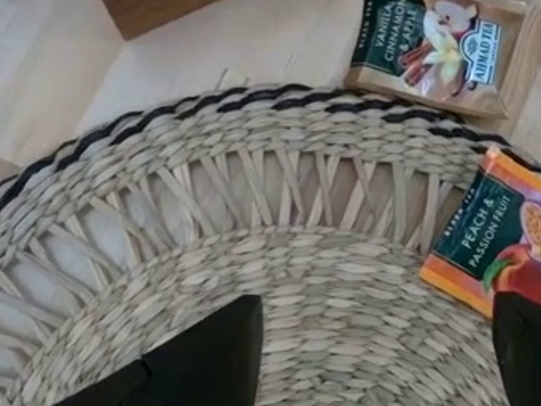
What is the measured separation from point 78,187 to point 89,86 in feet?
0.149

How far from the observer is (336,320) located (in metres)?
0.209

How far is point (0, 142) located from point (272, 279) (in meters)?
0.126

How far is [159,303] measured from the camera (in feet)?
0.691

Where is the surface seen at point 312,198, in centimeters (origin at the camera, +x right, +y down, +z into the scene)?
(1.9, -0.2, 22.1)

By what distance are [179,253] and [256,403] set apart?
0.222ft

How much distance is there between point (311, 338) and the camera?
208mm

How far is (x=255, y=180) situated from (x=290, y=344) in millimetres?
69

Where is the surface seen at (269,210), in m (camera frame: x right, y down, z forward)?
(0.000, 0.004, 0.218)

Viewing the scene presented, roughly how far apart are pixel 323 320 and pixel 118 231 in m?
0.091

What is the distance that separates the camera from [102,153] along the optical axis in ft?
0.729

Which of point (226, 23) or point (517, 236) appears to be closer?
point (517, 236)

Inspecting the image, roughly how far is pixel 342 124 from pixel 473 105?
0.197ft

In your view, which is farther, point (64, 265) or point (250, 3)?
point (250, 3)

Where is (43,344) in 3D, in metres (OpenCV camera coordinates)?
(-0.088, 0.056, 0.211)

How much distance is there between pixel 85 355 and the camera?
0.208m

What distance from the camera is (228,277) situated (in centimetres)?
21.2

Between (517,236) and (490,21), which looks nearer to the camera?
(517,236)

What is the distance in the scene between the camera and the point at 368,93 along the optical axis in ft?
0.752

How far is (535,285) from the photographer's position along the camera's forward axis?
20.3 centimetres

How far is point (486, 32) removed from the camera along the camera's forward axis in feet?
0.749
